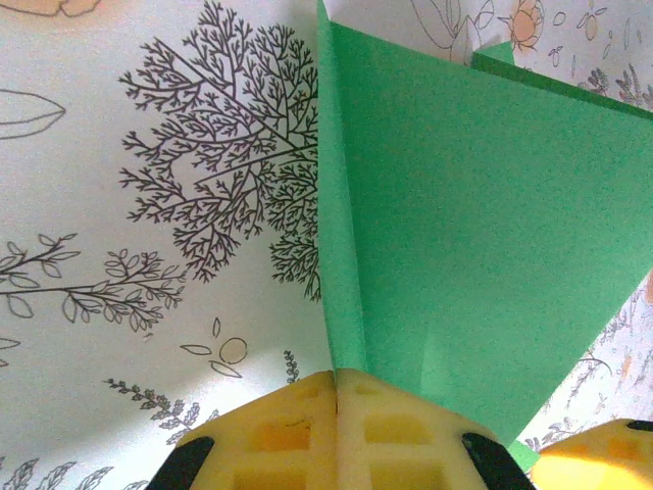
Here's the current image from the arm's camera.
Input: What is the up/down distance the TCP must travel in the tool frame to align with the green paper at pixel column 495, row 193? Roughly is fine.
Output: up 4 cm
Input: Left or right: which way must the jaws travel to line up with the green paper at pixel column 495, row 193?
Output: right
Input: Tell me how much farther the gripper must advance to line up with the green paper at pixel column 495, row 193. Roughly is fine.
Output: approx. 4 cm
